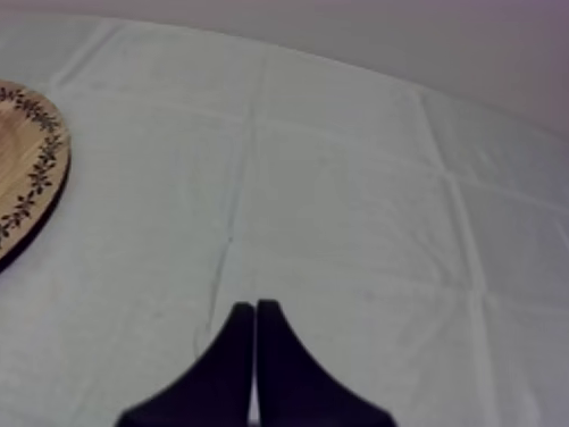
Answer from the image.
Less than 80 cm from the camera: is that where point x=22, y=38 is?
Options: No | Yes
Yes
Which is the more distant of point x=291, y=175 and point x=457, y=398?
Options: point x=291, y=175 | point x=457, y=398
point x=291, y=175
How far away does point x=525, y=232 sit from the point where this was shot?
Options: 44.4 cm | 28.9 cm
44.4 cm
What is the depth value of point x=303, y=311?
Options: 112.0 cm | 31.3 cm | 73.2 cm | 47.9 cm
31.3 cm
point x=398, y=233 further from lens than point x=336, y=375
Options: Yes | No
Yes
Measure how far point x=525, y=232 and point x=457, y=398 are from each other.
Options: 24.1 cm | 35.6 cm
24.1 cm
